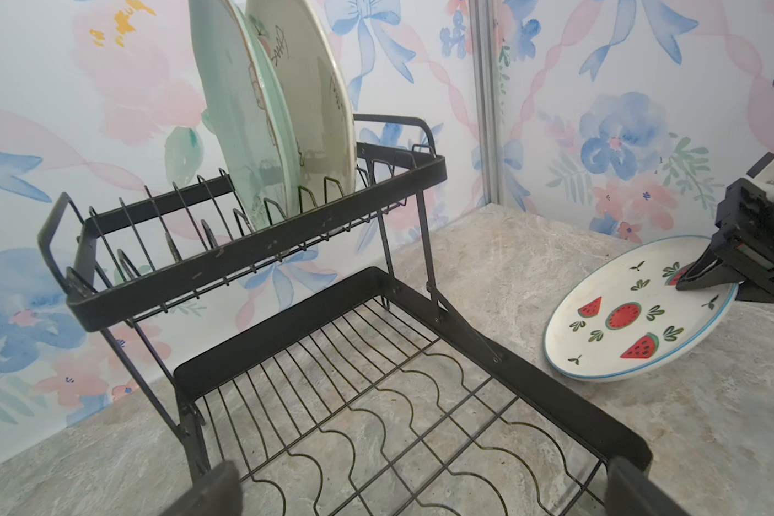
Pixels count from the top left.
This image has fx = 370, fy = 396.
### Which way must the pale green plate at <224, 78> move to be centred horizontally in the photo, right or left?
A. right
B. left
A. right

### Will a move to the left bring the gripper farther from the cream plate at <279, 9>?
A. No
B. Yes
A. No

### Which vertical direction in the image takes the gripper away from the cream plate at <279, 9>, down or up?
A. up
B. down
B. down

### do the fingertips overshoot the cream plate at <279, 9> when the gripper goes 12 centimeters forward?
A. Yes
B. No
B. No

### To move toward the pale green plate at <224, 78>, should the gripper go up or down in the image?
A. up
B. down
A. up

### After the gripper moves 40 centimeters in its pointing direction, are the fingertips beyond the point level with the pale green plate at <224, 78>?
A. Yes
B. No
A. Yes

